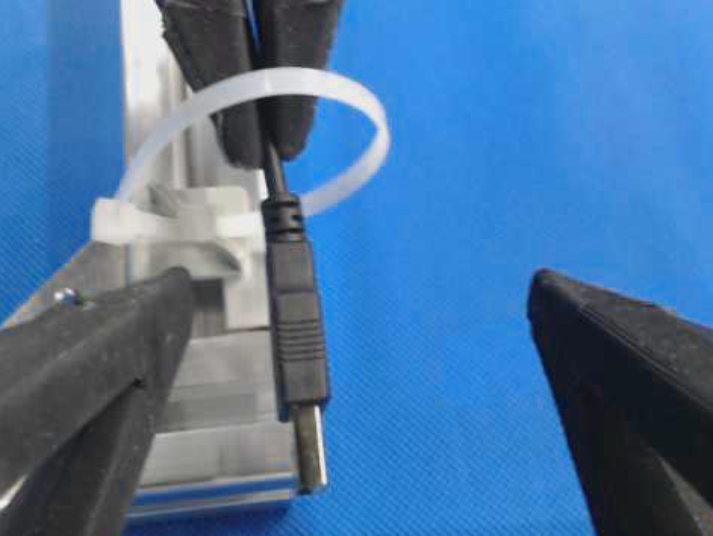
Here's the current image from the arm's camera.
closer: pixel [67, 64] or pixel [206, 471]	pixel [206, 471]
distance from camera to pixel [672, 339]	4 inches
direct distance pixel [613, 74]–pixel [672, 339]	6 inches
